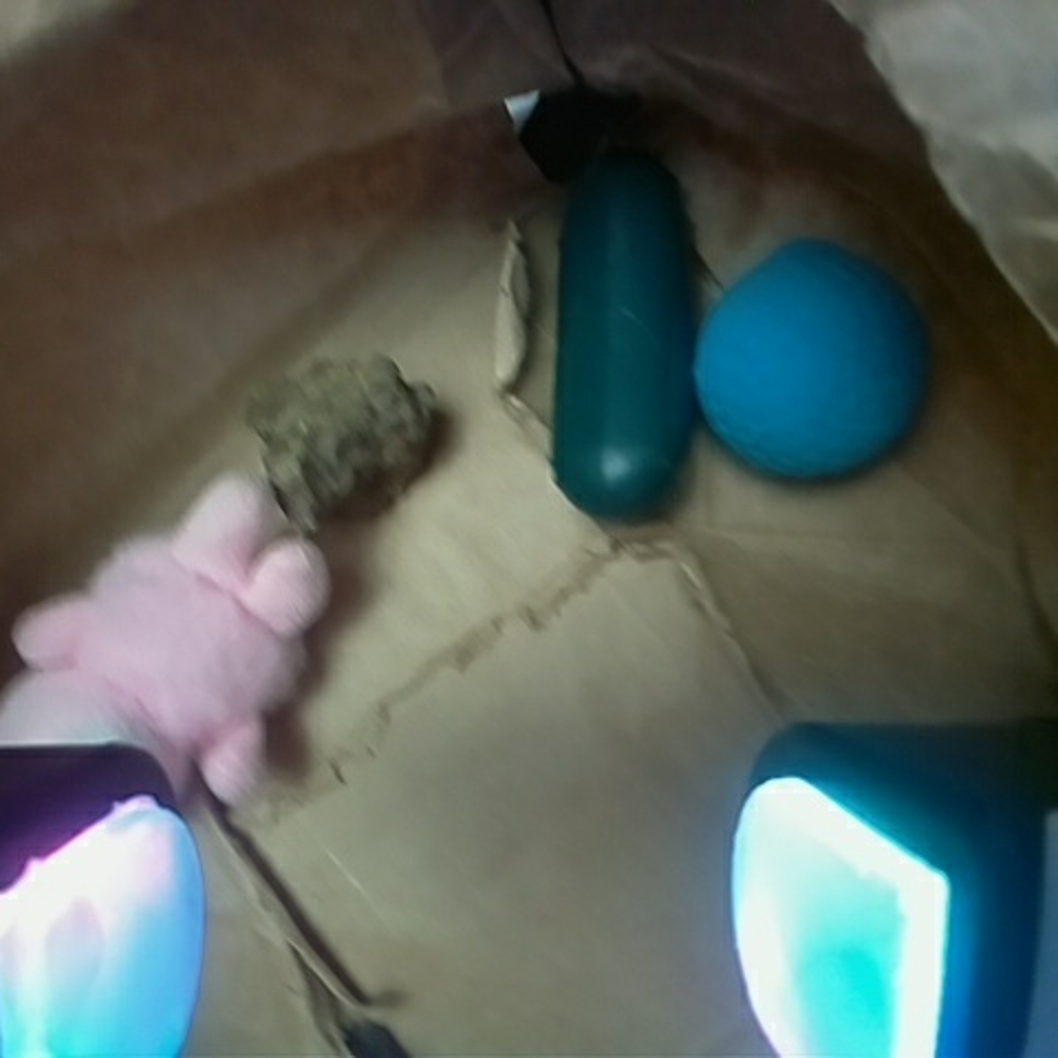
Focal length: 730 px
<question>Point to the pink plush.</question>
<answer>(190, 629)</answer>
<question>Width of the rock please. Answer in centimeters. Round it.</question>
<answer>3 centimetres</answer>
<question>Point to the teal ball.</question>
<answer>(814, 362)</answer>
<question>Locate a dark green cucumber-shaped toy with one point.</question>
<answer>(627, 331)</answer>
